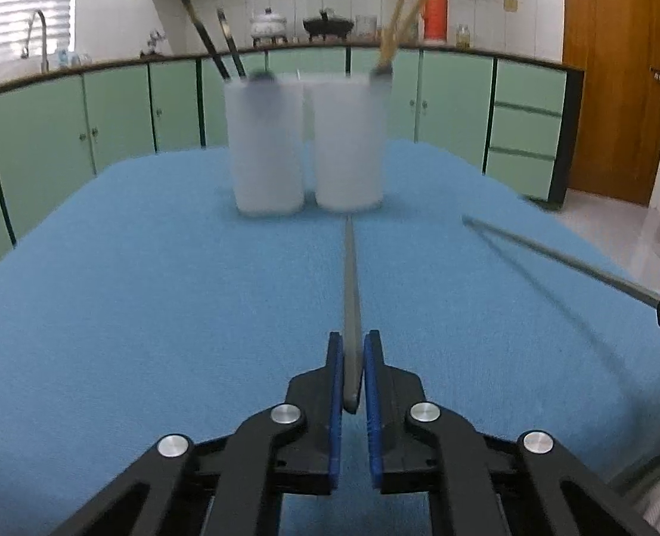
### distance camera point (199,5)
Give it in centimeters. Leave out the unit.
213.7

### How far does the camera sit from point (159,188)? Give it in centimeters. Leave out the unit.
41.0

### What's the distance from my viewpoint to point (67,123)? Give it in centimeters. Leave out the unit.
113.8

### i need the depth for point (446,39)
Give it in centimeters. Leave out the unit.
159.2

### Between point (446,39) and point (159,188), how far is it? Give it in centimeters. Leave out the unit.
181.8

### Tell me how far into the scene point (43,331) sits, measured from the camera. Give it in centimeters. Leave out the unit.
18.1

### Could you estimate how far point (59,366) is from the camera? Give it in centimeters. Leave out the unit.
15.9

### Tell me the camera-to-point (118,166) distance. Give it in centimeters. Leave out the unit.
52.2

